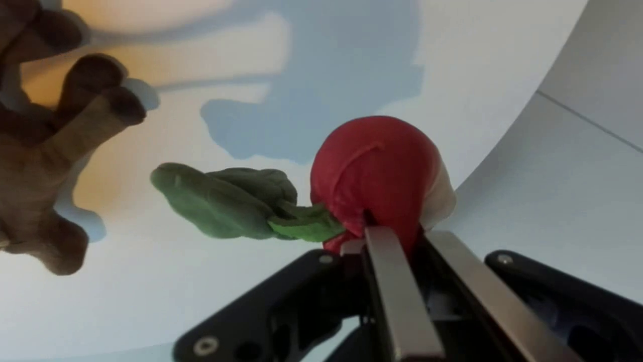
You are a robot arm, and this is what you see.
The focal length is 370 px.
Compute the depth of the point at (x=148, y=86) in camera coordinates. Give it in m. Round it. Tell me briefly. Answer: Looking through the camera, the point at (x=148, y=86) is about 0.31 meters away.
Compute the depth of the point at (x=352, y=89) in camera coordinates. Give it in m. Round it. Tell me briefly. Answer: Looking through the camera, the point at (x=352, y=89) is about 0.39 meters away.
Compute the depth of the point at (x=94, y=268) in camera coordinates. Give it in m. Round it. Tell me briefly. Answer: Looking through the camera, the point at (x=94, y=268) is about 0.42 meters away.
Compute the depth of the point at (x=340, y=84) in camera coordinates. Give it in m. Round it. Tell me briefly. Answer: Looking through the camera, the point at (x=340, y=84) is about 0.38 meters away.
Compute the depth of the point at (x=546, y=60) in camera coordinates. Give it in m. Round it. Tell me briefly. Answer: Looking through the camera, the point at (x=546, y=60) is about 0.47 meters away.
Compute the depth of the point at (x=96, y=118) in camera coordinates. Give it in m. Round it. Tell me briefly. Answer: Looking through the camera, the point at (x=96, y=118) is about 0.26 meters away.
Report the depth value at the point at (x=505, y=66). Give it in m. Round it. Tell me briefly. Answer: The camera sees the point at (x=505, y=66) at a depth of 0.45 meters.
